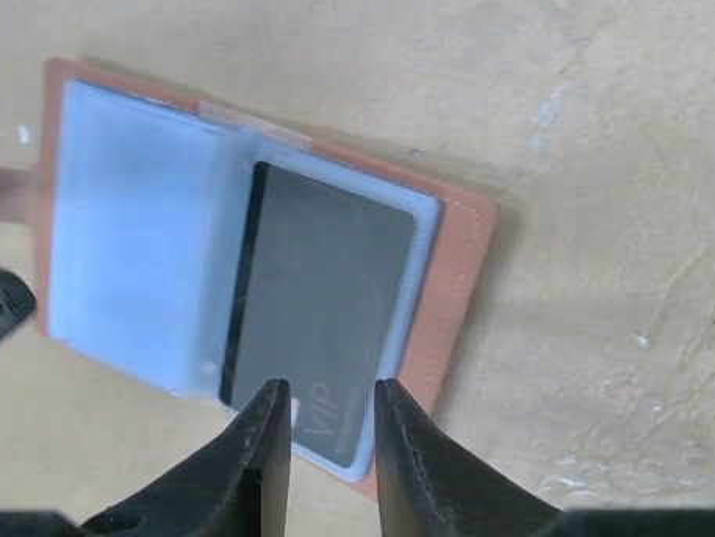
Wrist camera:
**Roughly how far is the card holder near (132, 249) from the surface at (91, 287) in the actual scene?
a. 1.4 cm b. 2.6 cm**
b

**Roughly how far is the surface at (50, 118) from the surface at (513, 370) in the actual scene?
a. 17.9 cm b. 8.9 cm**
a

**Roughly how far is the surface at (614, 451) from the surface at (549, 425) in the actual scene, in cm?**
1.9 cm

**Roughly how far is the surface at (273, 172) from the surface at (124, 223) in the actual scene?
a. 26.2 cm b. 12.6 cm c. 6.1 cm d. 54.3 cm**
c

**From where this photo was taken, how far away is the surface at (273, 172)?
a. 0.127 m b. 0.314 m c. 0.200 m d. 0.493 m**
c

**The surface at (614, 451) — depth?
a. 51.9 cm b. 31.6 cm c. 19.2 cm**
c

